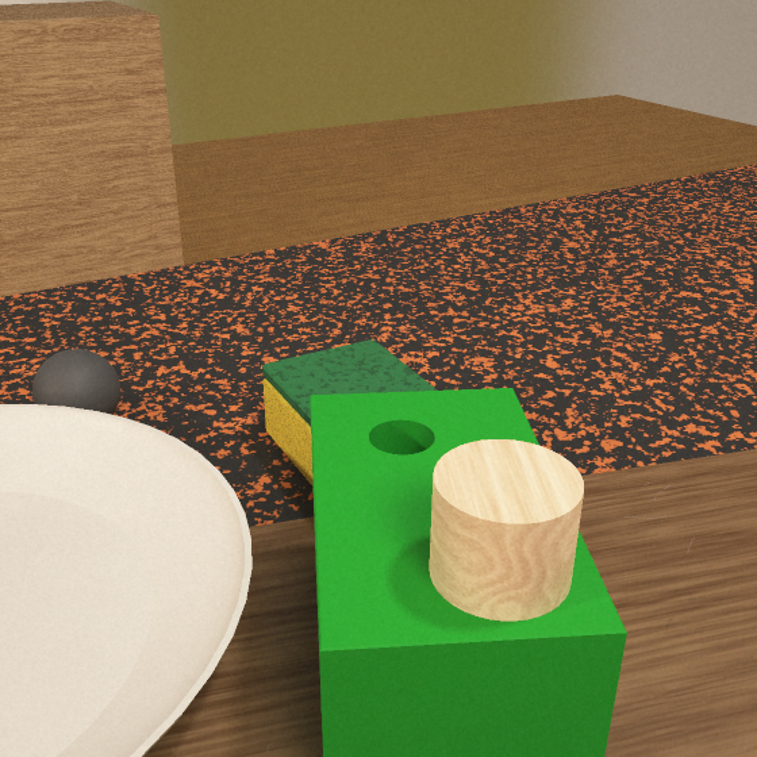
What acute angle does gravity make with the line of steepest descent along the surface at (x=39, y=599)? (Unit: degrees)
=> 90°
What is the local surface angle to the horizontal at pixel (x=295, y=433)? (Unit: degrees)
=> 90°
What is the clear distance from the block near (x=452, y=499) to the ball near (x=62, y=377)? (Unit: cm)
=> 13.0cm
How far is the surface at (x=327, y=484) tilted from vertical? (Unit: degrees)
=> 90°
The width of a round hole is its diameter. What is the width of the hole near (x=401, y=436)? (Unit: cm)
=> 2.2cm
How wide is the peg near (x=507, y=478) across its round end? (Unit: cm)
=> 3.7cm
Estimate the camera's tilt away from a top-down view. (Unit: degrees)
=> 62°
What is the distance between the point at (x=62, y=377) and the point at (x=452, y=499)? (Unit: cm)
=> 25.1cm
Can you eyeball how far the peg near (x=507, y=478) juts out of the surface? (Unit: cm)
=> 2.9cm
